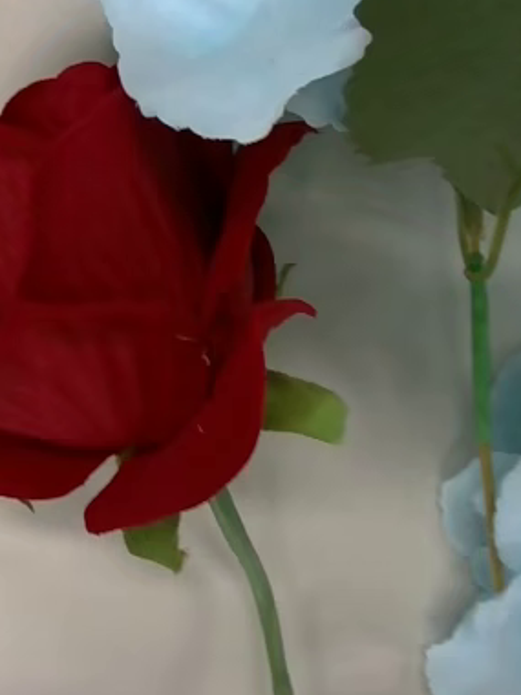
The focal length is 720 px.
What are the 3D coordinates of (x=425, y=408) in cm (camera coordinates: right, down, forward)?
(4.4, 1.7, 19.3)

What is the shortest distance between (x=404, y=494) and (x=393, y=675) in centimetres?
5.2

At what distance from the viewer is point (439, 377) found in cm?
19.3

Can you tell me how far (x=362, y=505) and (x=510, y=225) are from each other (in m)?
0.09

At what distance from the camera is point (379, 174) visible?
186mm

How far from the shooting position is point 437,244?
0.19 metres

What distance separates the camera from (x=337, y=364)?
187 mm

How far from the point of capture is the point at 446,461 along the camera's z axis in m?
0.20

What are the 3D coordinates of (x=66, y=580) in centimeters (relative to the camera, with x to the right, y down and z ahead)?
(-4.8, 5.8, 17.4)

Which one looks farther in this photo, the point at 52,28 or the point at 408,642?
the point at 408,642

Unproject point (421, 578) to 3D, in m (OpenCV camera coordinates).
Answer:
(0.044, 0.064, 0.196)

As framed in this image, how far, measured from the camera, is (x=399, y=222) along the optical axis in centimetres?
18.8

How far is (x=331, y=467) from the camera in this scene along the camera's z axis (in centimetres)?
18.8

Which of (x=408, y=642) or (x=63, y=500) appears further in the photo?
(x=408, y=642)

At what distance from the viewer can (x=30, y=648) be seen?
17.3 centimetres

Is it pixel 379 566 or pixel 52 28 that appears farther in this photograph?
pixel 379 566

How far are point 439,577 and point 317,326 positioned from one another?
3.10 inches

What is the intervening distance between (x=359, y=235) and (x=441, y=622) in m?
0.11

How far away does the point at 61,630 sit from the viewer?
0.573ft

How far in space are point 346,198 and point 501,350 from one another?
0.06m

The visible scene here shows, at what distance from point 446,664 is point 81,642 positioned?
4.01 inches
